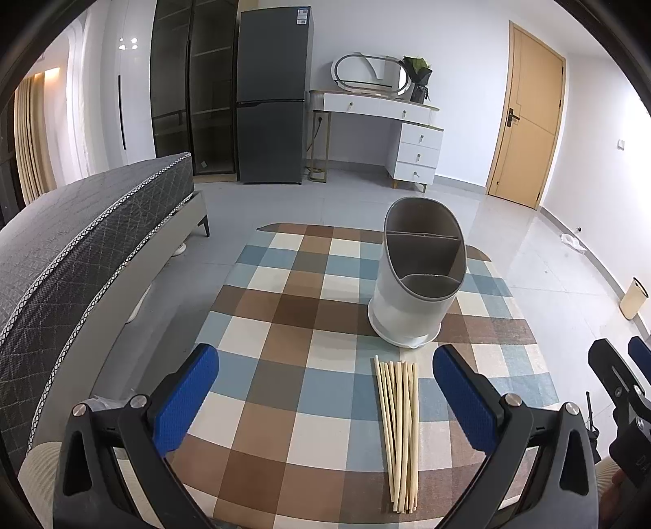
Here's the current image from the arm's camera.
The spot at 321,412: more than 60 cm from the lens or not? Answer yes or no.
no
